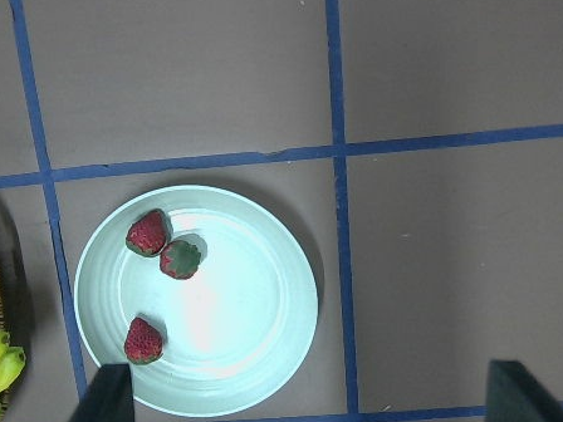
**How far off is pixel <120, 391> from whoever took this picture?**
13.0 centimetres

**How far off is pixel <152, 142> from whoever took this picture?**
46.6 centimetres

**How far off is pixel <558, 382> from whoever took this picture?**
50.0 centimetres

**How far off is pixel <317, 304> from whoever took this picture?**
46.6 centimetres

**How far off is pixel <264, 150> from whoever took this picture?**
46.5 centimetres

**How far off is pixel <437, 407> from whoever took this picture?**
50.8 centimetres

